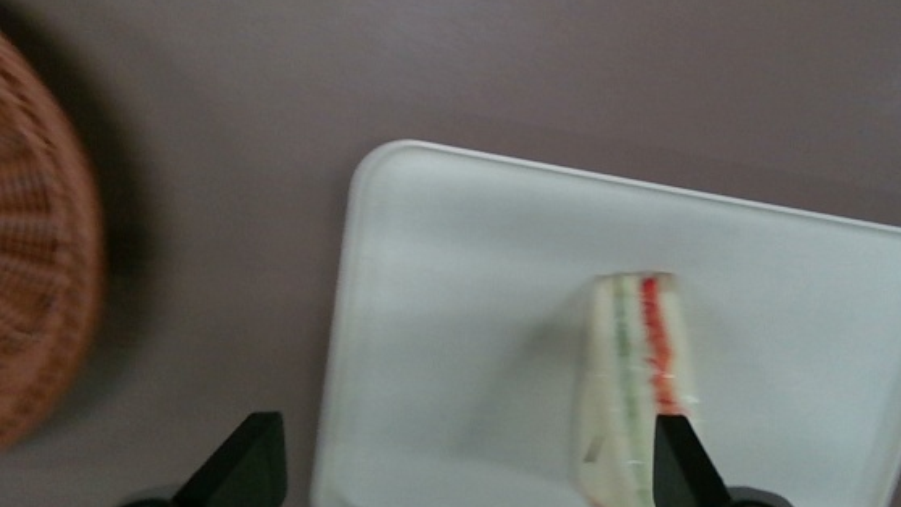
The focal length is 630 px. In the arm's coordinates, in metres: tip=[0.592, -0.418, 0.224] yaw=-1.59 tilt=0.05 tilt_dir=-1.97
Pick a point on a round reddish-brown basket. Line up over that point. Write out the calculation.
Round reddish-brown basket: pixel (67, 244)
Spot straight below the gripper: (483, 243)
Gap right in the picture ≈ -0.205 m
Gap up in the picture ≈ 0.017 m
Picture right, in the arm's axes = (cos(yaw), sin(yaw)) = (cos(-1.59), sin(-1.59)) = (-0.019, -1.000)
Picture up, in the arm's axes = (-sin(yaw), cos(yaw)) = (1.000, -0.019)
Move = gap right · picture right + gap up · picture up = -0.205 · (-0.019, -1.000) + 0.017 · (1.000, -0.019) = (0.021, 0.205) m
Target = tip + move = (0.592, -0.418) + (0.021, 0.205) = (0.613, -0.213) m
Length of the move = √(0.021² + 0.205²) = 0.206 m
Lined up to begin with (within 0.02 m)? 0.206 ≥ 0.02, so no
